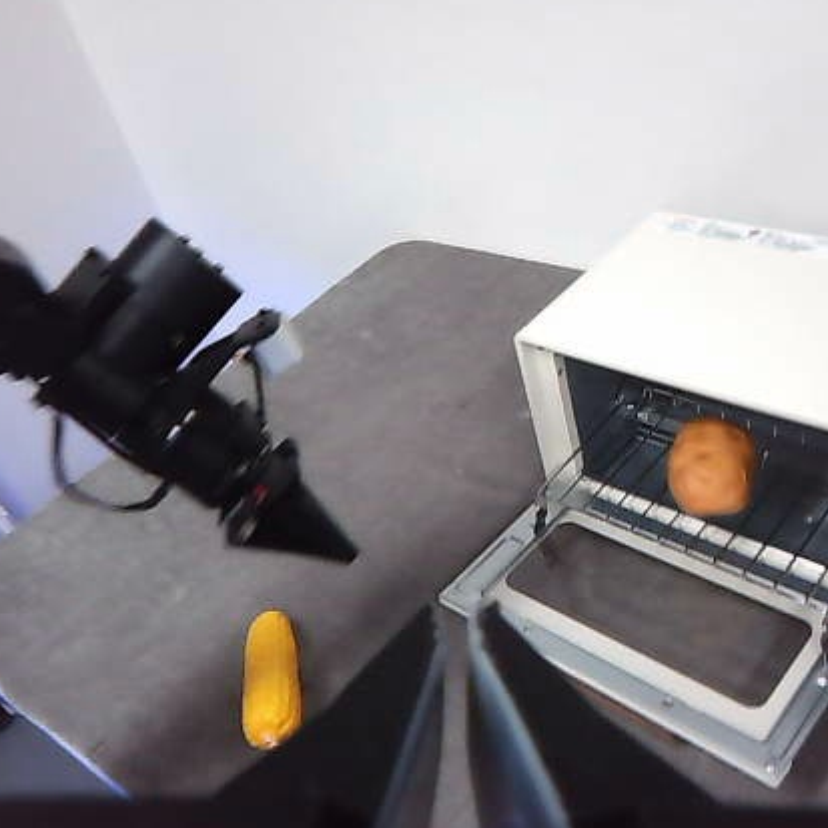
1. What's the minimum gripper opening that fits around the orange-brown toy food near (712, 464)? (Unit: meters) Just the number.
0.061
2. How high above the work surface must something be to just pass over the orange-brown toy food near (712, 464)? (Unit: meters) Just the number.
0.142
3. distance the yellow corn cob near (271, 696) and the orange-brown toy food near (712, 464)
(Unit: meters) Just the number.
0.374
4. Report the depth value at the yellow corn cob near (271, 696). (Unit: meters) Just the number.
0.691
